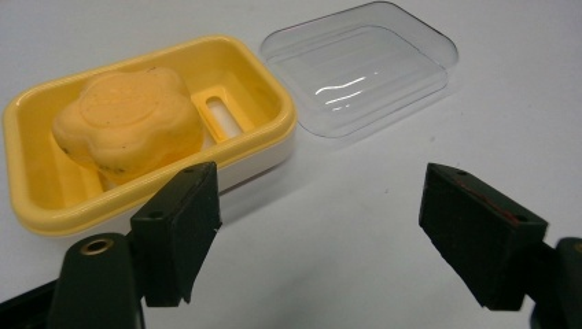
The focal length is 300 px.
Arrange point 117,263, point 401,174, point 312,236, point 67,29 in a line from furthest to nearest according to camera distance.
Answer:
point 67,29 → point 401,174 → point 312,236 → point 117,263

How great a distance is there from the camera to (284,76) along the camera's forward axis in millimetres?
222

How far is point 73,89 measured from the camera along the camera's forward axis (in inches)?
6.32

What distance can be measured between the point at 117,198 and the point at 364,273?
0.11 m

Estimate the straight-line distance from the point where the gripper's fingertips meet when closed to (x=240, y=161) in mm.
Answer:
44

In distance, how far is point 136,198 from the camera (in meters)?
0.12

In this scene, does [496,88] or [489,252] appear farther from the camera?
[496,88]

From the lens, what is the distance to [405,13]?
0.908 ft

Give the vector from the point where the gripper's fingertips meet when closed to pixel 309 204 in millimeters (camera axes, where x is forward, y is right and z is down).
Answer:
(47, 0, 14)

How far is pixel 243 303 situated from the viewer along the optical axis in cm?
13.1

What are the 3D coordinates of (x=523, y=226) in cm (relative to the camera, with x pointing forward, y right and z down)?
(6.3, 4.9, 1.3)

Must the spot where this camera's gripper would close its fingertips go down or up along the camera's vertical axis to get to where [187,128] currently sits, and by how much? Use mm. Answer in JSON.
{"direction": "up", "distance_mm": 25}

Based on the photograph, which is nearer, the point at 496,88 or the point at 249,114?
the point at 249,114

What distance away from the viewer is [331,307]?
131mm

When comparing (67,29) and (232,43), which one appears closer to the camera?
(232,43)

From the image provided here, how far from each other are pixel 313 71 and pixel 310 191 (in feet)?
0.34

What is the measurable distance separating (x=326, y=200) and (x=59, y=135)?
0.426 ft

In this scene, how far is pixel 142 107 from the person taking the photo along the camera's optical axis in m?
0.14

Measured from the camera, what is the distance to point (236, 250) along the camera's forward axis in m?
0.14

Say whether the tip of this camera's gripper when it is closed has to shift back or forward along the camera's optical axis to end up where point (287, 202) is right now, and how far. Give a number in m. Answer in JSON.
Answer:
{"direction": "forward", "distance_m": 0.047}

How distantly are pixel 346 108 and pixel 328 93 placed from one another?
0.74 inches

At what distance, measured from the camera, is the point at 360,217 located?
0.16 m

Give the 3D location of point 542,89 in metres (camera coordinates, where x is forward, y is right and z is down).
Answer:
(0.221, 0.189, -0.056)

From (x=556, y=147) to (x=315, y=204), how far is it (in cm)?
16.3

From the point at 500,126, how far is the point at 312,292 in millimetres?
167

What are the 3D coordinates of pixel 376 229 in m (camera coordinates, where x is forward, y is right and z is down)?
(0.153, 0.044, 0.033)

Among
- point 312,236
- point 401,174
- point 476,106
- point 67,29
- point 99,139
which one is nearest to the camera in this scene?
point 99,139
